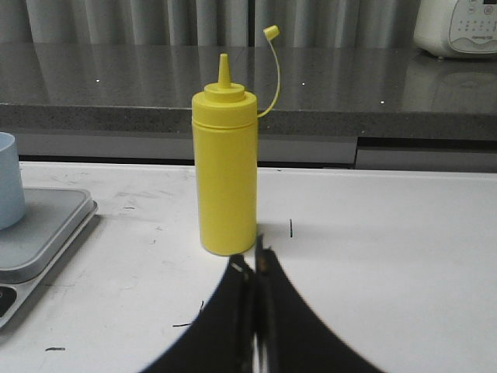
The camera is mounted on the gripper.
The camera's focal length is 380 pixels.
For an observer opposite the camera and looking at it, does the white appliance near (458, 26) appear to the right of the seasoning bottle near (226, 181)?
no
If the robot visits the white appliance near (458, 26) first and then the seasoning bottle near (226, 181), which way does it travel between them, left or right?
left
Relative to the seasoning bottle near (226, 181), does the white appliance near (458, 26) belong to the foreground or the background of the shot?
the background
Would a student be correct in claiming the camera is closer to the seasoning bottle near (226, 181) than to the white appliance near (458, 26)?
yes
If the camera turned toward the scale near (39, 234) and badly overshot, from which edge of the view would the scale near (39, 234) leave, right or left?
right
If the gripper is at the image centre, which way, right or left, must it move in the image to get away from the scale near (39, 234)?
right
